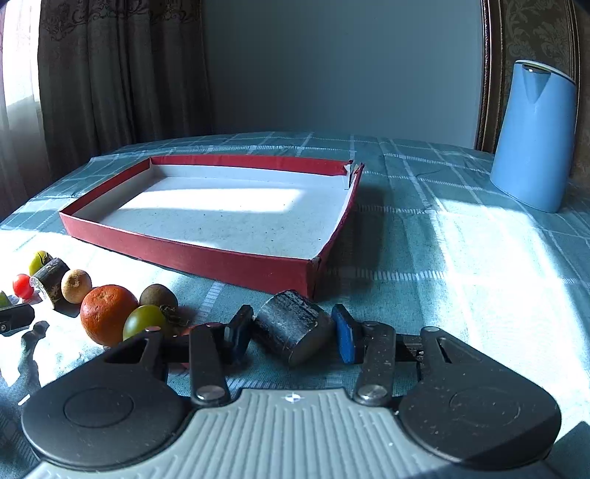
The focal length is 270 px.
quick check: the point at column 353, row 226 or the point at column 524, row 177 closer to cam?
the point at column 353, row 226
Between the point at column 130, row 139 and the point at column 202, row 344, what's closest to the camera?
the point at column 202, row 344
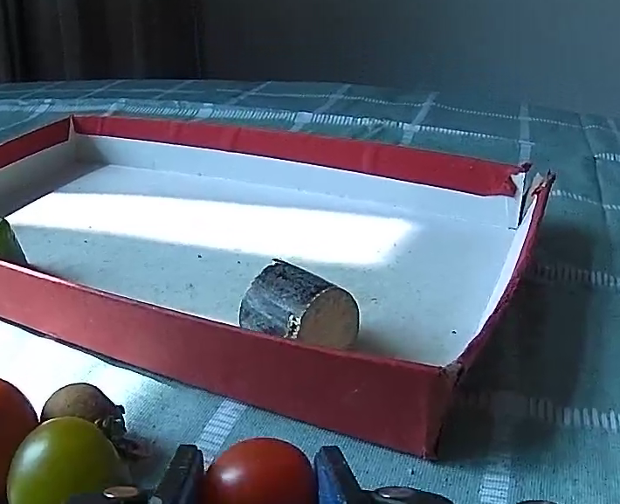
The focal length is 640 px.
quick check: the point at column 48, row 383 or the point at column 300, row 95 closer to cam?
the point at column 48, row 383
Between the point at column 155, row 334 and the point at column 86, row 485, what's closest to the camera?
the point at column 86, row 485
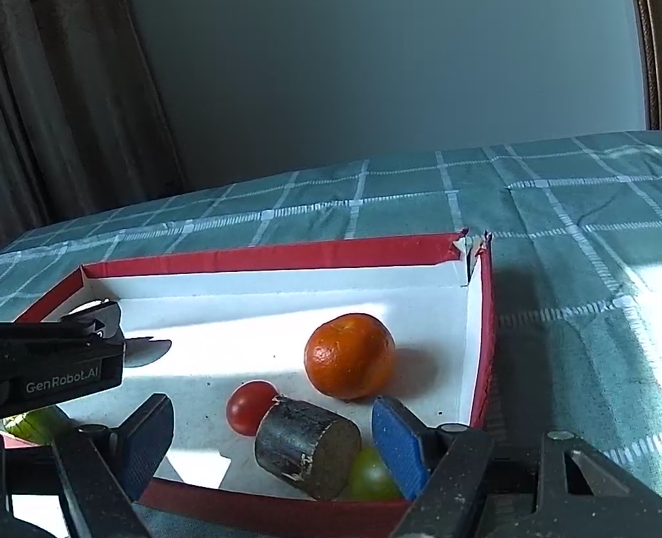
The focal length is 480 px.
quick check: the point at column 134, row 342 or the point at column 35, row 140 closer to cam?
the point at column 134, row 342
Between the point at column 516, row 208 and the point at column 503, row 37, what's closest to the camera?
the point at column 516, row 208
